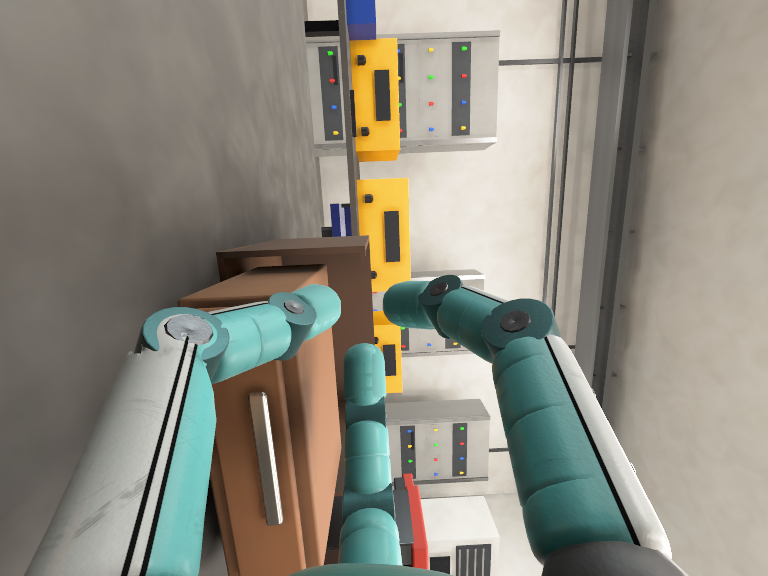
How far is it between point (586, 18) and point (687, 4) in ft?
3.60

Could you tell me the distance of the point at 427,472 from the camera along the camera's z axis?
444.8cm

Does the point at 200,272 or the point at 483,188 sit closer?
the point at 200,272

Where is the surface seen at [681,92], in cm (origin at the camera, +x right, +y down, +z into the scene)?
(314.3, -206.6, 337.9)

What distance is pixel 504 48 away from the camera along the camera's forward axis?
13.544ft

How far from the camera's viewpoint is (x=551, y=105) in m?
4.29

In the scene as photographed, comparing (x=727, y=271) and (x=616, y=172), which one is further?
(x=616, y=172)

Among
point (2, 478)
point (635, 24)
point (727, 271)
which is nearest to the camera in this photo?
point (2, 478)

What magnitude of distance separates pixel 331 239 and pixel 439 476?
16.545 ft

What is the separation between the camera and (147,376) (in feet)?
0.20

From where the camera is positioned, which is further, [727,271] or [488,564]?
[488,564]

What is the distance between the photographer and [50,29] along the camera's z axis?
3.88 inches

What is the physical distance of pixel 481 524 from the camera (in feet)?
12.38

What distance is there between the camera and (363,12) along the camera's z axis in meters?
1.53

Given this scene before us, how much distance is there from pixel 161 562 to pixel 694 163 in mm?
4742

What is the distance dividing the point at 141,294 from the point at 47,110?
0.07 meters

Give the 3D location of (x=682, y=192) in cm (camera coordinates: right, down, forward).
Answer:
(319.0, -102.1, 341.9)

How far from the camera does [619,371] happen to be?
175.13 inches

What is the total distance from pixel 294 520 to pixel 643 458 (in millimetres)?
5588

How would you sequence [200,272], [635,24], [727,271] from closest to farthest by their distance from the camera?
[200,272] < [727,271] < [635,24]

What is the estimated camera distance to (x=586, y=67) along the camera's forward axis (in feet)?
13.77

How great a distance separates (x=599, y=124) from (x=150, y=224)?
5057mm

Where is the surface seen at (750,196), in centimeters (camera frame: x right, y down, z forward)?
(320.9, -80.1, 280.1)
